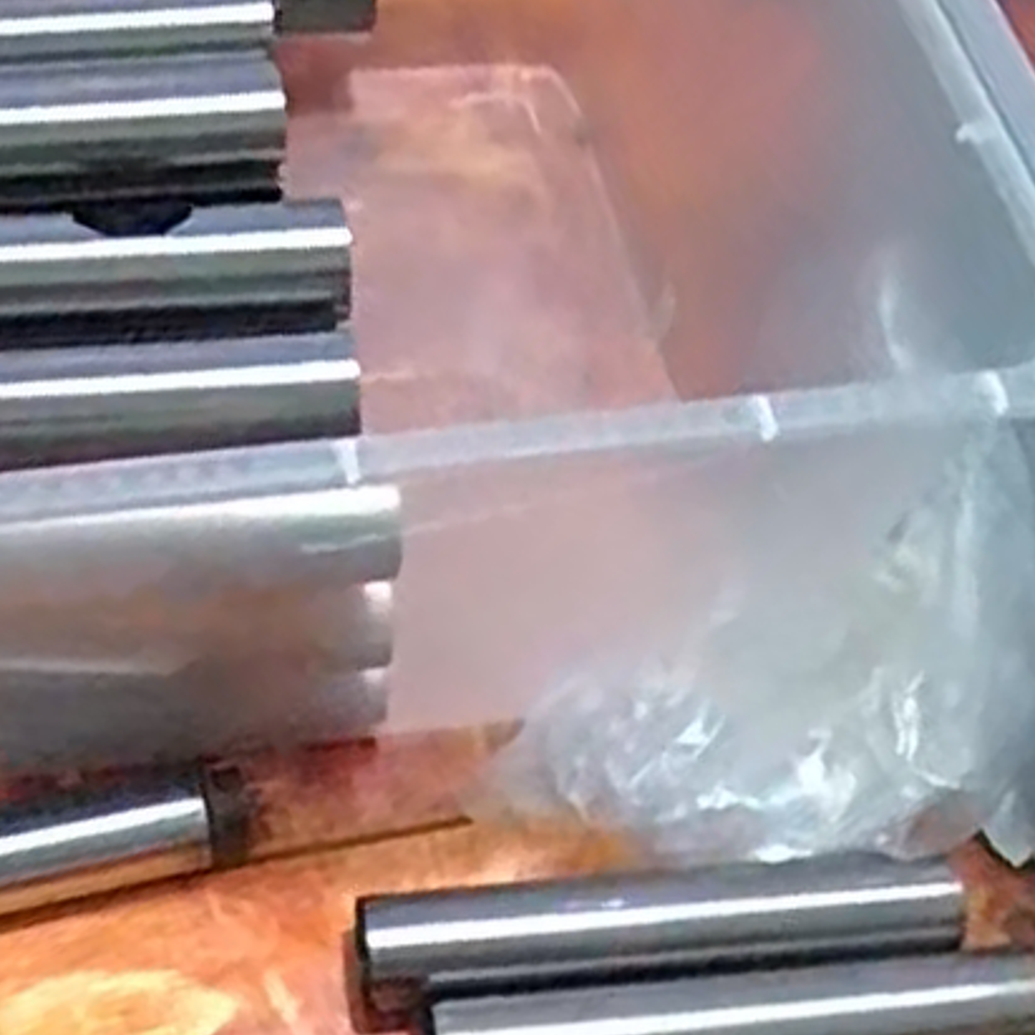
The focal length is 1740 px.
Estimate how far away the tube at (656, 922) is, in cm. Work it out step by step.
Opposite edges: (352, 954), (963, 885)
Physical size ≈ 14.2 cm
Apparent size = √((963 - 352)² + (954 - 885)²) = 615 px
Distance from the camera = focal length · physical size / apparent size = 1740 · 14.2 / 615 = 40.2 cm
